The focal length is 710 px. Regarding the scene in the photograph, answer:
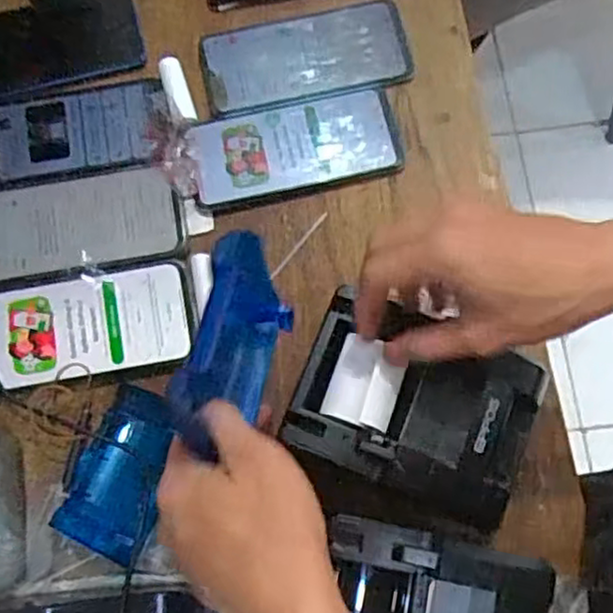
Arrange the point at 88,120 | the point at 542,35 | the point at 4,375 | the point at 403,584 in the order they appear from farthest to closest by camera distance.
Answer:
1. the point at 542,35
2. the point at 88,120
3. the point at 4,375
4. the point at 403,584

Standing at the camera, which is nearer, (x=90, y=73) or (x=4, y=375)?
(x=4, y=375)

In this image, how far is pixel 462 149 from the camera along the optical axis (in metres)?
0.57

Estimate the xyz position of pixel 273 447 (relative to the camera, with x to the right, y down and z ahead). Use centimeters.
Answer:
(-1.6, 6.7, 33.4)

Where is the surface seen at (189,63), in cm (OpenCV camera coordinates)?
(-9.5, -19.7, 57.7)

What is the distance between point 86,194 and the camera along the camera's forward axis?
1.751ft

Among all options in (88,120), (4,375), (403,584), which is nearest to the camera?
(403,584)

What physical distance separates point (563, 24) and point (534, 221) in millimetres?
1171

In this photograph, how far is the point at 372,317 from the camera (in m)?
0.41

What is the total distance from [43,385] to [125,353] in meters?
0.06

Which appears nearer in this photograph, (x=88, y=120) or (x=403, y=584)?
(x=403, y=584)

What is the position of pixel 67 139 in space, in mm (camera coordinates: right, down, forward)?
(-189, -132, 557)

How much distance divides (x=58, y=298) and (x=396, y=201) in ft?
0.87

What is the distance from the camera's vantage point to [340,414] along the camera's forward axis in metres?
0.44

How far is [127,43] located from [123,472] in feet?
1.13

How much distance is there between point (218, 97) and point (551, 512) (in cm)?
39.7

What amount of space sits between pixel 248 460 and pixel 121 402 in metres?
0.20

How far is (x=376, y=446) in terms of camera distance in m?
0.43

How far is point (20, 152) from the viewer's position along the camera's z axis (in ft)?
1.83

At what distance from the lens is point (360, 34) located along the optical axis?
1.905 ft

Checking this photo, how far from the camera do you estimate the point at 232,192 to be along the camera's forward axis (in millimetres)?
548

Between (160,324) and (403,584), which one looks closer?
(403,584)

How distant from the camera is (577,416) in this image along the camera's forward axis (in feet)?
4.14
